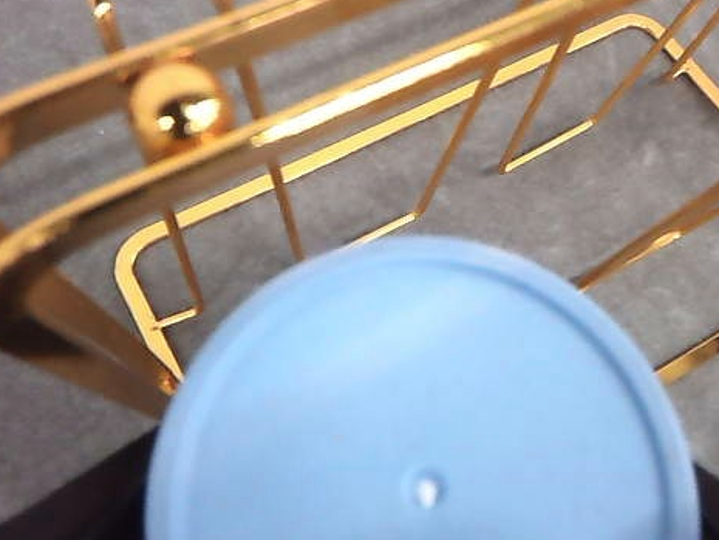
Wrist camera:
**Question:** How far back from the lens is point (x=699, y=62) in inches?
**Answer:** Approx. 11.0 in

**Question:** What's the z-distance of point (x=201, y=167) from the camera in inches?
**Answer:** Approx. 2.9 in

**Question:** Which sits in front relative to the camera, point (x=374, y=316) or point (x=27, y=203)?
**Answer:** Point (x=374, y=316)

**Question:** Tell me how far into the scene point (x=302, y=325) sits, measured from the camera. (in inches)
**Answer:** Approx. 3.2 in

